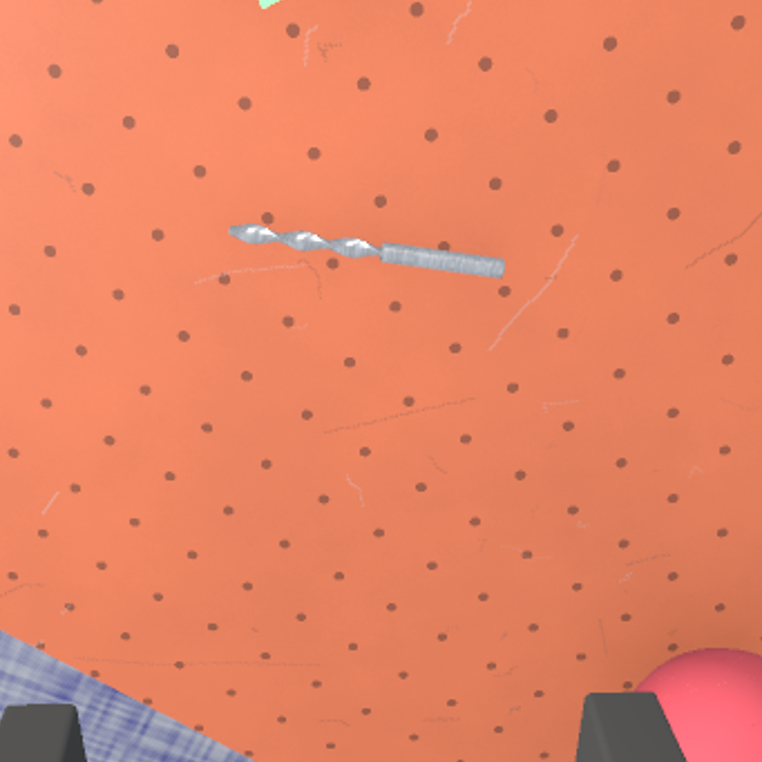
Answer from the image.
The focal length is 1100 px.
The hand is nearer to either the ball at x=749, y=745 or the drill bit at x=383, y=251, and that one is the drill bit.
In the gripper's forward direction, the gap from the tips to point x=291, y=463 measures 8 inches.
The picture puts point x=611, y=477 at a depth of 14 inches.
In the photo, point x=611, y=477 is found to the right of the gripper.
